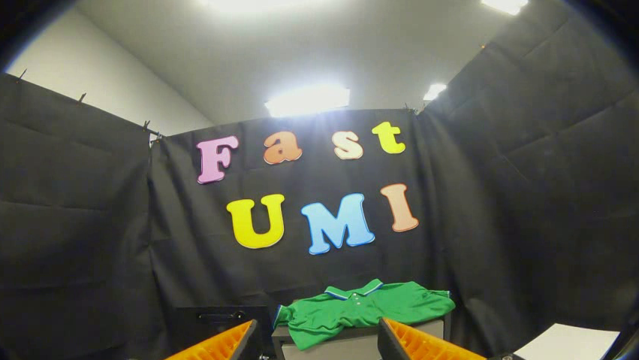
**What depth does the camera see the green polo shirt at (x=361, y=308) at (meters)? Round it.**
Approximately 0.47 meters.

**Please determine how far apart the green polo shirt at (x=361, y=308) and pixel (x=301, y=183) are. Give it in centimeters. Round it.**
99 centimeters

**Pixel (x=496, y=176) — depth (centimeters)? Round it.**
Estimated at 98 centimeters.

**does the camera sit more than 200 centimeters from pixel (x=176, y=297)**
no

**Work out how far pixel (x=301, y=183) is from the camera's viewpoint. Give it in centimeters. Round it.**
About 139 centimeters from the camera.

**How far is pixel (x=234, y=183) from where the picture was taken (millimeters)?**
1368 millimeters, roughly.

